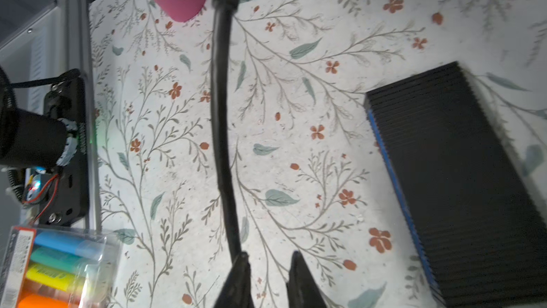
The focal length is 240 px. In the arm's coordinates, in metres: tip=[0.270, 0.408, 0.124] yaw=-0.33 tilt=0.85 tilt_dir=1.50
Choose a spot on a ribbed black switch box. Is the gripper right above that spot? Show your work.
Ribbed black switch box: pixel (489, 252)
Where the gripper would land: (303, 241)
Error right in the image ≈ 0.112 m
Error up in the image ≈ -0.001 m
Image right, in the arm's axes = (cos(yaw), sin(yaw)) = (cos(-0.33), sin(-0.33)) = (0.946, -0.324)
Image up, in the arm's axes = (-sin(yaw), cos(yaw)) = (0.324, 0.946)
Move = error right · image right + error up · image up = 0.112 · (0.946, -0.324) + (-0.001) · (0.324, 0.946) = (0.106, -0.037) m
Goal = tip + move = (0.270, 0.408) + (0.106, -0.037) = (0.376, 0.371) m
Distance to move = √(0.106² + (-0.037)²) = 0.112 m
Lined up (within 0.02 m)? 0.112 ≥ 0.02, so no
